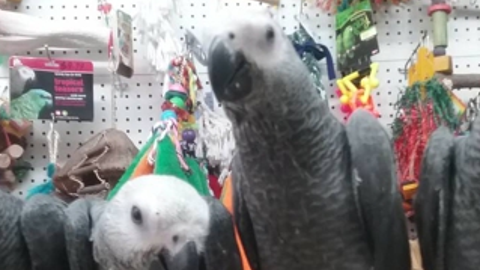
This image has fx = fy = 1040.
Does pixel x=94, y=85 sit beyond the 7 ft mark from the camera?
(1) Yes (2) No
2
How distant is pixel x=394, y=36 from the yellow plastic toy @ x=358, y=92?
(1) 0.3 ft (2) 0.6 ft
2
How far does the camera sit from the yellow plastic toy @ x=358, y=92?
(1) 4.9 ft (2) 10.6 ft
1
